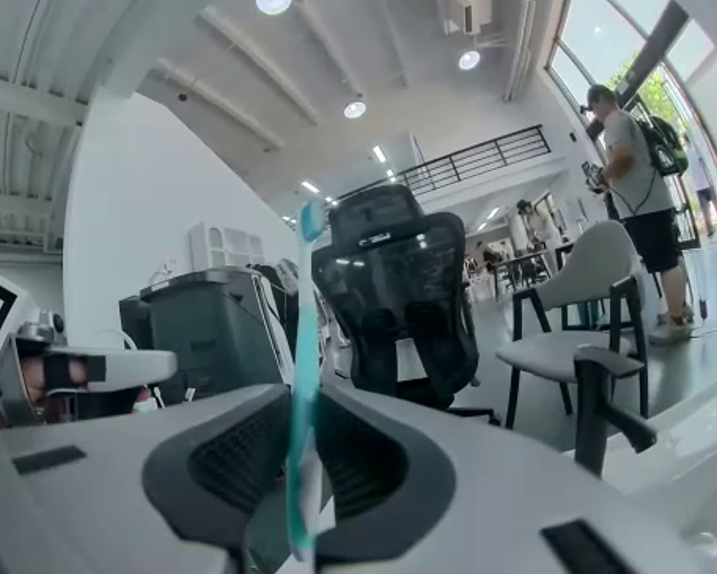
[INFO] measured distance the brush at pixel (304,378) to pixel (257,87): 19.5 ft
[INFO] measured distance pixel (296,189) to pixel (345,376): 19.7 ft
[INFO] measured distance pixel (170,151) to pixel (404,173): 15.6 ft
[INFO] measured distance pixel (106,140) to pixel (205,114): 14.9 ft
